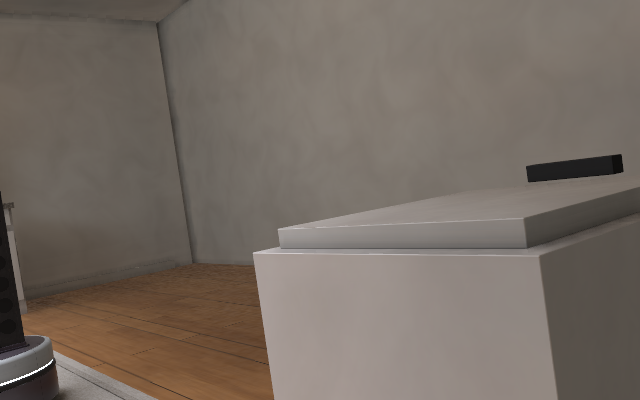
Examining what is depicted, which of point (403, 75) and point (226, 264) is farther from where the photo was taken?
point (226, 264)

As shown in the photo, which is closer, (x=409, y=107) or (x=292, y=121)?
(x=409, y=107)

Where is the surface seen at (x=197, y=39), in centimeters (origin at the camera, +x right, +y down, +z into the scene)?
(-122.9, -161.0, 608.6)

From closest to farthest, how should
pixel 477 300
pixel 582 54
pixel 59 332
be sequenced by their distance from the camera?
pixel 477 300, pixel 582 54, pixel 59 332

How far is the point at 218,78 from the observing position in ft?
19.272

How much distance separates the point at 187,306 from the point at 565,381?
12.208ft

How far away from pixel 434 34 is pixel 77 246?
408.6 cm

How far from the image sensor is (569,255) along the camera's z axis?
2.153 feet

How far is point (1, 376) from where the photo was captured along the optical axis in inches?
82.80

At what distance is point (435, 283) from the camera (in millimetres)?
734

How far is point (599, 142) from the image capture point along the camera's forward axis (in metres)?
3.090

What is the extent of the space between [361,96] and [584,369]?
12.584 feet

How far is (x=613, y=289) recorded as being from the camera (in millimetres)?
712

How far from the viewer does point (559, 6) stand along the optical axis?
124.29 inches

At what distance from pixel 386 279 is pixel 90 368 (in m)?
2.385

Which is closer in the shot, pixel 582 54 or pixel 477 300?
pixel 477 300

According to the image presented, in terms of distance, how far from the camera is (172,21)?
644.2 centimetres

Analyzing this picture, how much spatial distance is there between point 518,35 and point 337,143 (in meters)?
1.683

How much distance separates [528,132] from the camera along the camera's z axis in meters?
3.391

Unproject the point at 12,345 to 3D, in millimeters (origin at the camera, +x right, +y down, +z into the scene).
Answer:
(-1147, 543, 2264)

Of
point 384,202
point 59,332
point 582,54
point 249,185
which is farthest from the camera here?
point 249,185

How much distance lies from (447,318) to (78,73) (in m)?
6.127

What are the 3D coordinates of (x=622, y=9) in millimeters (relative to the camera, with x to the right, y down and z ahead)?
(1455, -916, 2918)
